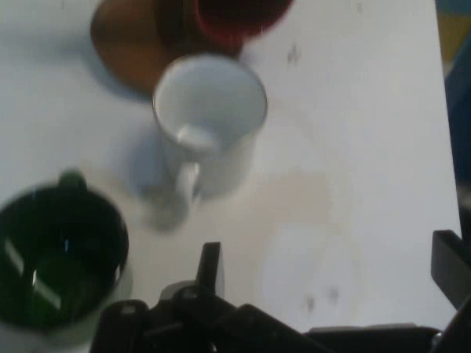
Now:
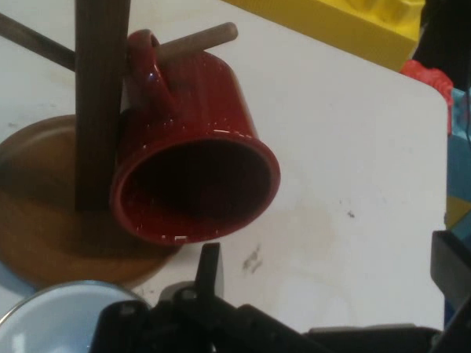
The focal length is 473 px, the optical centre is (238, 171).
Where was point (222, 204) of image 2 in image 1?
[263, 13]
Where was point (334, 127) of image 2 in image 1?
out of view
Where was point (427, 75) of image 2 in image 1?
out of view
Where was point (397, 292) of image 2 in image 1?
[404, 57]
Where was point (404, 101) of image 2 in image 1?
out of view
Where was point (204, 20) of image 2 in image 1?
out of view
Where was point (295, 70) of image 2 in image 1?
out of view
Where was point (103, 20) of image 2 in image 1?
out of view
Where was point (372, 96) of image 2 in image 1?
out of view
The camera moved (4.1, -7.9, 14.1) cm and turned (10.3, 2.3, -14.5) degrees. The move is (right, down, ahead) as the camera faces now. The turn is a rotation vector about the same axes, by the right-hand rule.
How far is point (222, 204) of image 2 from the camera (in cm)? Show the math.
Same point in image 1: (263, 13)
Lens distortion: small
With the camera's turn undone = (263, 13) rotated by (-10.3, -2.3, 14.5) degrees = (270, 111)
Parallax in y = 111 − 204 = -93 px
Pixels from centre = 111 − 171 = -60 px
Depth = (focal length × move down − pixels from centre × move ahead) / parallax = (473 × (-7.9) − (-60) × 14.1) / (-93) = (-3736.7 − (-846)) / (-93) = -2890.7 / (-93) = 31.1 cm
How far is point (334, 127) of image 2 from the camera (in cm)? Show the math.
Same point in image 1: out of view, so can't triangulate
Estimated depth ≈ 47.6 cm
